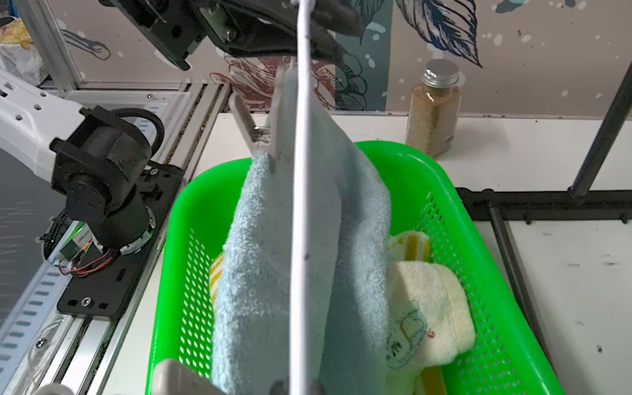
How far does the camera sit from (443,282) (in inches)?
13.48

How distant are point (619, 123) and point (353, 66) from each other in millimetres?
369

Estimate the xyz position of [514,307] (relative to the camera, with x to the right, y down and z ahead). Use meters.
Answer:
(0.142, 0.073, 0.307)

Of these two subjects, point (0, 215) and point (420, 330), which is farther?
point (0, 215)

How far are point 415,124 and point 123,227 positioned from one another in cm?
37.6

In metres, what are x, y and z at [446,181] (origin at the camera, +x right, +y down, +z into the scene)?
(0.122, -0.016, 0.392)

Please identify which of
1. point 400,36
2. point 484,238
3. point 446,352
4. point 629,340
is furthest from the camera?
point 400,36

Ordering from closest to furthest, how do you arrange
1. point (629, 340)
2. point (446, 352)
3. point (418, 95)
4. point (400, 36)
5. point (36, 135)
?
point (446, 352), point (36, 135), point (629, 340), point (418, 95), point (400, 36)

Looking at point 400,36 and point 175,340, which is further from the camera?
point 400,36

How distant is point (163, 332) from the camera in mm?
303

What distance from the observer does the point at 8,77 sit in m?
0.361

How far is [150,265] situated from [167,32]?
0.326 metres

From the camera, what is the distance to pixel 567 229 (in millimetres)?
477

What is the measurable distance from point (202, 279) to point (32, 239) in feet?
0.861

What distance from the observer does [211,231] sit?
0.418m

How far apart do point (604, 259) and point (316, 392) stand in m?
0.473

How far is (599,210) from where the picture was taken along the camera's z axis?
473mm

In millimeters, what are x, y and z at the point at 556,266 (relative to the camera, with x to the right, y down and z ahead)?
(251, 66, 447)

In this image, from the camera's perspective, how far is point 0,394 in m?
0.374

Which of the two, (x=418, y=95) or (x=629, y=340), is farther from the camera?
(x=418, y=95)

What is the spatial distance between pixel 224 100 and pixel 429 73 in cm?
34.6

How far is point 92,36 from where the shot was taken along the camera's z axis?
2.167ft

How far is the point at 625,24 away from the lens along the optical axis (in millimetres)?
578
